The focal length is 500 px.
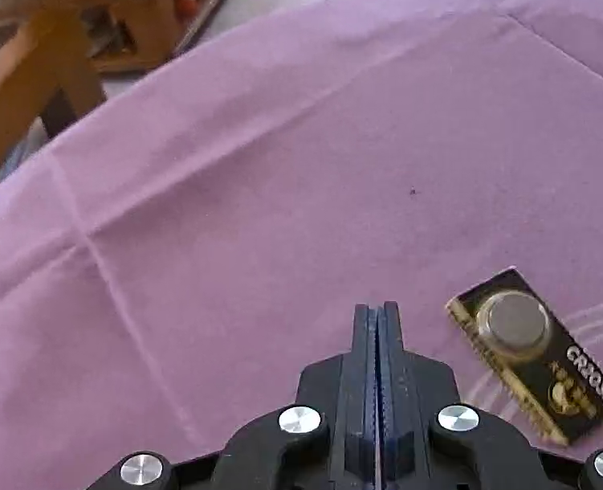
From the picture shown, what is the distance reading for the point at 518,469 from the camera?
0.216 ft

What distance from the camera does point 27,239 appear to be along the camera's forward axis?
0.646 ft

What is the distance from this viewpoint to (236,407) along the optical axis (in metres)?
0.145

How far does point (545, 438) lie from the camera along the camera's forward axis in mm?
124

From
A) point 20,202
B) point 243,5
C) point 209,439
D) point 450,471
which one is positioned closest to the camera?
point 450,471

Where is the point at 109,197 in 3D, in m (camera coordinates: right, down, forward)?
(-0.084, -0.019, 0.205)

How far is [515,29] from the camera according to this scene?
0.252 metres

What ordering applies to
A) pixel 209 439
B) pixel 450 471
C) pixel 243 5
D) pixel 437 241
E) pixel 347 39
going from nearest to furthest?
pixel 450 471 < pixel 209 439 < pixel 437 241 < pixel 347 39 < pixel 243 5

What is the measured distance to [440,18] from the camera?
0.865ft

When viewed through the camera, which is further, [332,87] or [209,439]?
[332,87]

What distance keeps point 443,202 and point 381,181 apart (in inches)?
1.02

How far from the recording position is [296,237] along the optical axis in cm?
18.1

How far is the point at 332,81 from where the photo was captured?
0.235m

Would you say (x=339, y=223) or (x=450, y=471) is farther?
(x=339, y=223)

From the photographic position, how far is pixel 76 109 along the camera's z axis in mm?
837

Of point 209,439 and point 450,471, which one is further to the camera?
point 209,439

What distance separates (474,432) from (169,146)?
186 millimetres

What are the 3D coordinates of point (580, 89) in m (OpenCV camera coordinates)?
(0.139, -0.077, 0.213)

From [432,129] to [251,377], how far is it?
0.424 feet

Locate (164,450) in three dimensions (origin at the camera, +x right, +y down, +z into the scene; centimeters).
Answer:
(-4.3, 6.2, 13.9)

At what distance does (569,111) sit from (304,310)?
157 millimetres

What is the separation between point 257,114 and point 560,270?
149 millimetres

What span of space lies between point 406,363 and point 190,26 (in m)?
1.798
